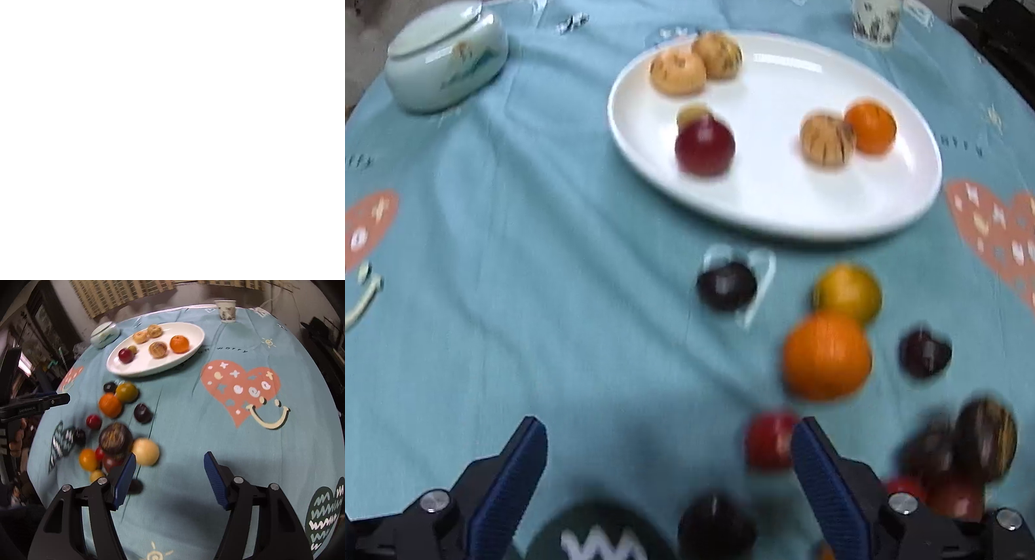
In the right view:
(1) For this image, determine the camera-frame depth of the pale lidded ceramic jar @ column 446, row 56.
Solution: around 278 millimetres
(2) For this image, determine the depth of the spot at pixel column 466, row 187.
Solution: around 262 millimetres
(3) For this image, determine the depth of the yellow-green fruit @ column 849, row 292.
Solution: around 198 millimetres
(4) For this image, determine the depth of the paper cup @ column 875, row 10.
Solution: around 360 millimetres
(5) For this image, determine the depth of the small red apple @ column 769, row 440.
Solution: around 165 millimetres
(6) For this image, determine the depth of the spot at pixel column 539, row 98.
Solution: around 319 millimetres
